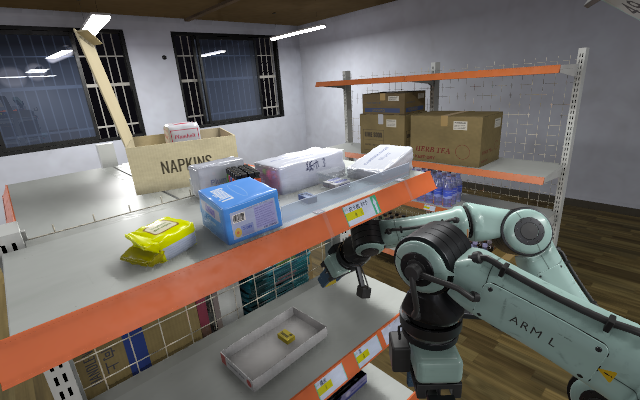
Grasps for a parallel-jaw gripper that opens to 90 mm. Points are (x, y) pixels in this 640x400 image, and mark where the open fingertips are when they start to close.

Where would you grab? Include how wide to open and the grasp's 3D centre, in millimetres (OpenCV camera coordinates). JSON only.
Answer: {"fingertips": [[277, 358], [291, 373]], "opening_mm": 50, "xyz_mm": [-71, 333, 699]}

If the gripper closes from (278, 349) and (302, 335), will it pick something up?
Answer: Yes

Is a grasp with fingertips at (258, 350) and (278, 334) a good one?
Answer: No

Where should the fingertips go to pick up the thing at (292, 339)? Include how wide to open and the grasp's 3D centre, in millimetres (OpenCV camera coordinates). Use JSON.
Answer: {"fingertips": [[275, 344], [299, 336]], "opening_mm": 56, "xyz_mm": [-72, 311, 772]}

